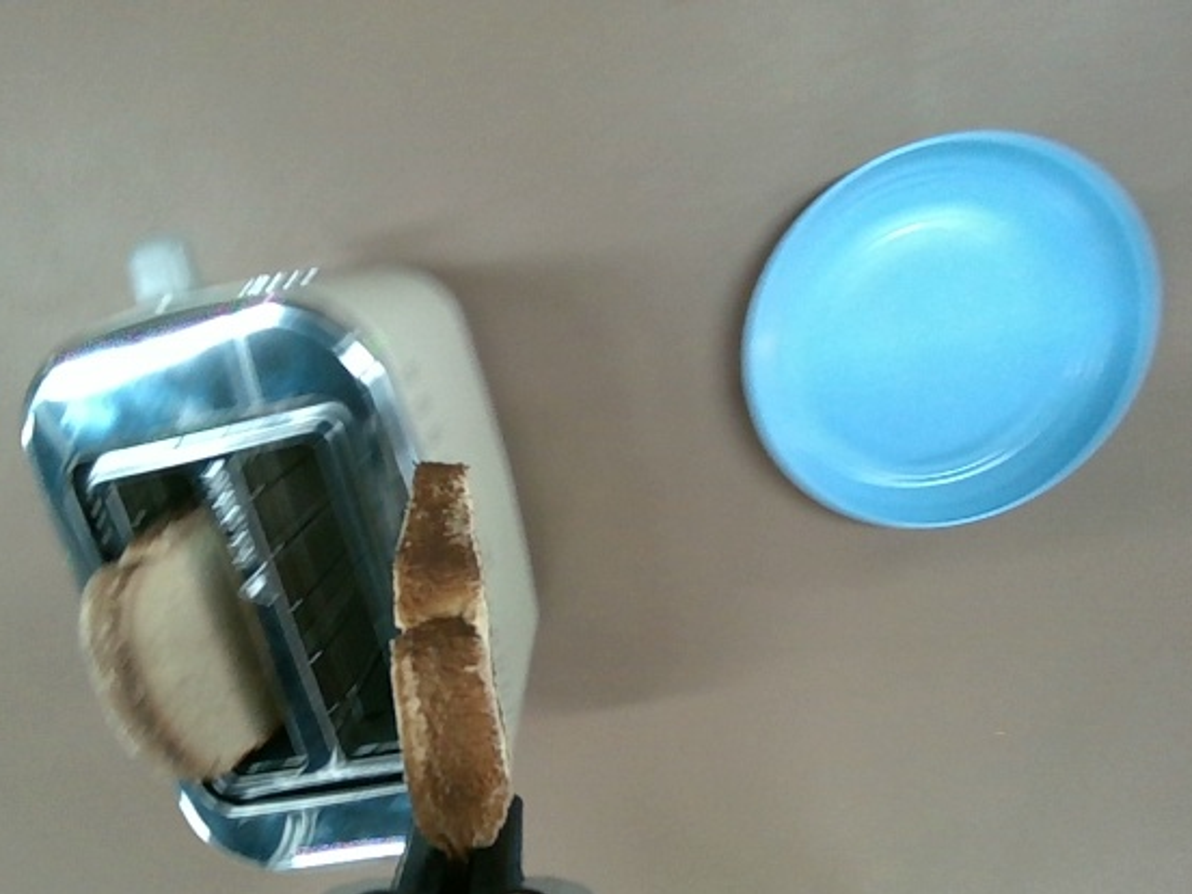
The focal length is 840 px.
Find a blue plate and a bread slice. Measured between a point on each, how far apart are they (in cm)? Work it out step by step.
Blue plate: pixel (955, 314), depth ≈ 43.4 cm
Bread slice: pixel (167, 631), depth ≈ 31.1 cm
Gap in the image plane ≈ 38.9 cm
Depth gap = 43.4 - 31.1 = 12.3 cm
Distance = sqrt(gap in the image plane^2 + depth gap^2) = sqrt(38.9^2 + 12.3^2) = 40.8 cm
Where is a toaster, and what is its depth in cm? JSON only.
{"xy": [279, 400], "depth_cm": 29.9}
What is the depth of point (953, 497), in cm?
46.1
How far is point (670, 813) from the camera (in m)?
0.566
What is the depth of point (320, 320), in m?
0.290
